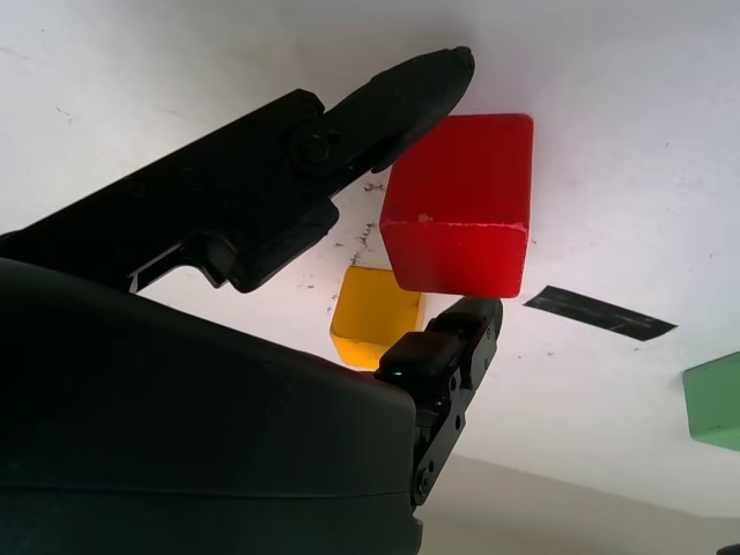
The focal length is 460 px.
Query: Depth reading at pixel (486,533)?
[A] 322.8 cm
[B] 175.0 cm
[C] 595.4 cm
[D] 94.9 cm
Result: D
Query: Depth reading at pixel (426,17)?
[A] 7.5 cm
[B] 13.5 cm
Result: B
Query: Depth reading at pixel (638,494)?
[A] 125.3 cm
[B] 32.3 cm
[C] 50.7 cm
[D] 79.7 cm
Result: D
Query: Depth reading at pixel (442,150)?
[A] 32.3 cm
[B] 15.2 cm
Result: B
